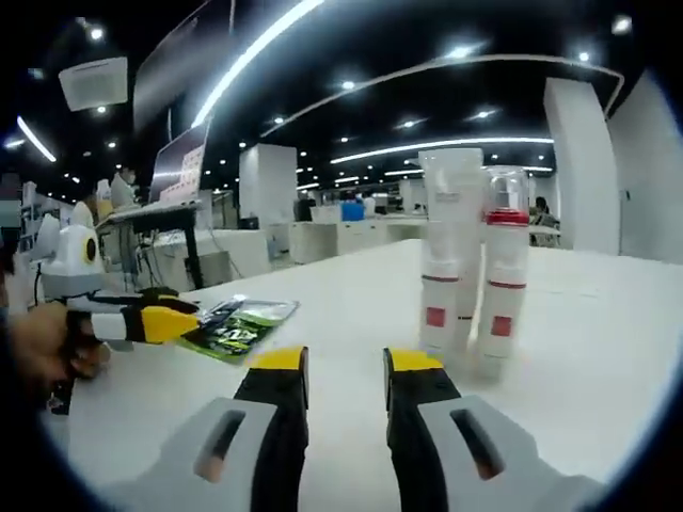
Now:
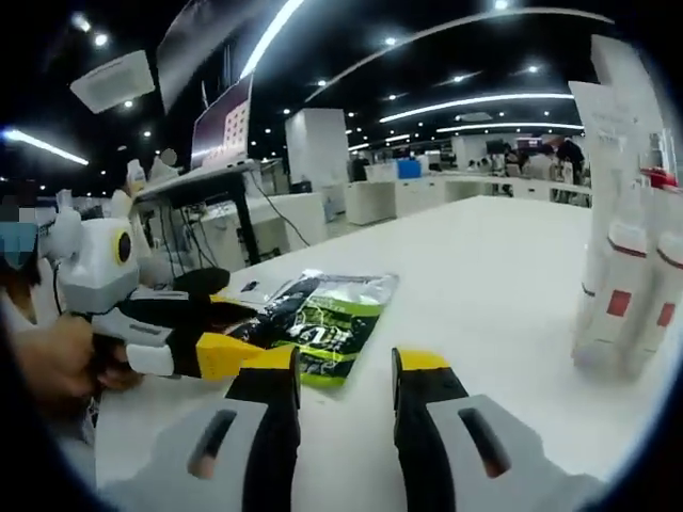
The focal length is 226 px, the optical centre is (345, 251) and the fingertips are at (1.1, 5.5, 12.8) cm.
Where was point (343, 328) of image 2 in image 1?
[252, 331]
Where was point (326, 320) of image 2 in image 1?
[241, 326]
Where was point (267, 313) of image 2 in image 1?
[203, 321]
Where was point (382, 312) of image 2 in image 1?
[282, 324]
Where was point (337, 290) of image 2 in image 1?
[254, 309]
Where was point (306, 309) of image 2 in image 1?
[230, 319]
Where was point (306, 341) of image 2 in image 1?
[226, 338]
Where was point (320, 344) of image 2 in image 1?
[236, 339]
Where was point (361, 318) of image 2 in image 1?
[265, 327]
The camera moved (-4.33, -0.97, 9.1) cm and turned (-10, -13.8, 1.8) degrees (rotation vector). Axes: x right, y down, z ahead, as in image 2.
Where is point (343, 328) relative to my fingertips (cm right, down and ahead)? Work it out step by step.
Same point in image 1: (252, 331)
Lens distortion: too large to triangulate
Depth: about 17.1 cm
Right of the camera: about -0.2 cm
Down from the camera: about 6.1 cm
From the fingertips = (right, down, depth) - fingertips = (-0.2, 6.1, 17.1) - (1.1, 5.5, 12.8) = (-1.3, 0.6, 4.3) cm
Is that point where the fingertips would close? no
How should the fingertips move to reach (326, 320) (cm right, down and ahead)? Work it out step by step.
Same point in image 1: (241, 326)
Lens distortion: too large to triangulate
Depth: about 18.3 cm
Right of the camera: about -1.7 cm
Down from the camera: about 5.8 cm
From the fingertips = (right, down, depth) - fingertips = (-1.7, 5.8, 18.3) - (1.1, 5.5, 12.8) = (-2.8, 0.3, 5.5) cm
Is that point where the fingertips would close? no
